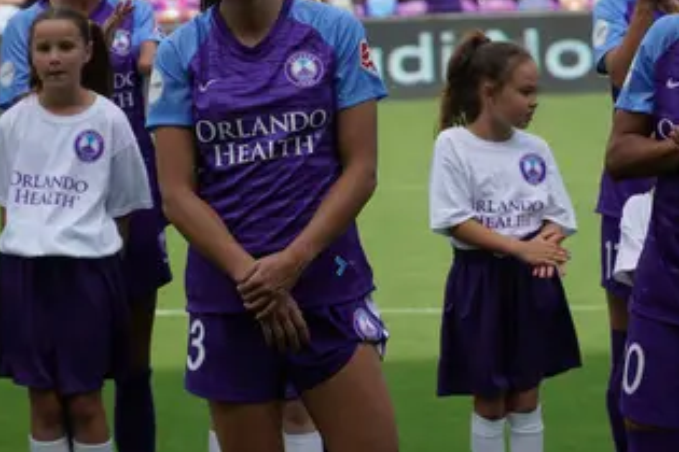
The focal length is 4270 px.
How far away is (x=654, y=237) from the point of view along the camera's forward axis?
11.0 meters

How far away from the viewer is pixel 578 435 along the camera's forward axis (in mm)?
18206

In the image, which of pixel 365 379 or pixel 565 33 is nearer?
pixel 365 379

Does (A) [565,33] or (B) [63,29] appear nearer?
(B) [63,29]

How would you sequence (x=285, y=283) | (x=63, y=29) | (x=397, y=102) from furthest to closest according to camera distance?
(x=397, y=102), (x=63, y=29), (x=285, y=283)

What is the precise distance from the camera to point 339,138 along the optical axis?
10.7m

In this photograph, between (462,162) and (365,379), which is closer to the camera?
(365,379)

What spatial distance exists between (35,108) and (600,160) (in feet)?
69.7

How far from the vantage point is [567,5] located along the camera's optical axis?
160 feet

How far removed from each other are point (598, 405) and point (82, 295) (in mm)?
5669

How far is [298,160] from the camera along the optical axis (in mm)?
10608

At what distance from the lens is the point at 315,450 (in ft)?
46.1

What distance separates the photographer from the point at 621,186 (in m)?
14.7

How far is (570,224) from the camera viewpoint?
14782mm

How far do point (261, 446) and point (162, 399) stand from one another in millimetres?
9413

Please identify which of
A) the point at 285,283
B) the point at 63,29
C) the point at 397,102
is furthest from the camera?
the point at 397,102

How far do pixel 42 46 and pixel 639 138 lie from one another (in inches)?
141

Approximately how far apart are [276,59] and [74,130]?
3573mm

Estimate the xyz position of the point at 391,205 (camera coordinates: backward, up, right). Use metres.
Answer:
(-31.71, 0.15, 0.38)

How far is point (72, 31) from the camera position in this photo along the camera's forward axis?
1399 cm

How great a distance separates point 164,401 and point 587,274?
22.9 ft

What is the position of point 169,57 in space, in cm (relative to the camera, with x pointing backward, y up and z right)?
(-1078, 43, -43)

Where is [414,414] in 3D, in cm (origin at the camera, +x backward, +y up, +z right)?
(-1921, -85, 34)
